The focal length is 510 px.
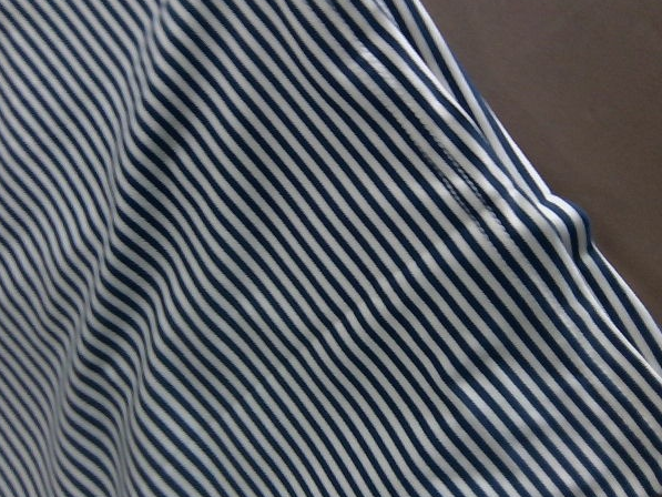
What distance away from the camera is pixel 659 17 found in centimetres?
18.0

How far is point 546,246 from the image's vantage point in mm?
186

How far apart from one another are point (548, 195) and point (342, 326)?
0.092 m

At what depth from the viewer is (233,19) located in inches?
7.83

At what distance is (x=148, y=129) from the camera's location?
20.9 cm

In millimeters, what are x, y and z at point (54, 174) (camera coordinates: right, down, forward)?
(-122, -33, 225)

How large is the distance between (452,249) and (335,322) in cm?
5.4

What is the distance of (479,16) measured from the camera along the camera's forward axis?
190 millimetres

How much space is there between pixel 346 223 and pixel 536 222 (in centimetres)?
6.9

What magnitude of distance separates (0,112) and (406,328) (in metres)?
0.201

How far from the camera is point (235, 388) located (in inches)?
8.53

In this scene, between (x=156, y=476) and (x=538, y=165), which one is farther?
(x=156, y=476)

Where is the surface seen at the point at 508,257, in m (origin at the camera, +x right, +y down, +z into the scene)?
(0.065, 0.003, 0.188)

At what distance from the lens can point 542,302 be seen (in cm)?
19.0

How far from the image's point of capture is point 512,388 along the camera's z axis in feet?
0.644

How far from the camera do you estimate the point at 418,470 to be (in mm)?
204

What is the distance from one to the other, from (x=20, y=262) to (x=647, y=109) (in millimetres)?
265

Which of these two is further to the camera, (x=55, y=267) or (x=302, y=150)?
(x=55, y=267)

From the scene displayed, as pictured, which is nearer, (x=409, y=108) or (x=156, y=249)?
(x=409, y=108)

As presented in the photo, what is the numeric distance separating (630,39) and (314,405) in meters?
0.181

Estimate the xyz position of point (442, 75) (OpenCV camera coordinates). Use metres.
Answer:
(0.042, -0.065, 0.192)
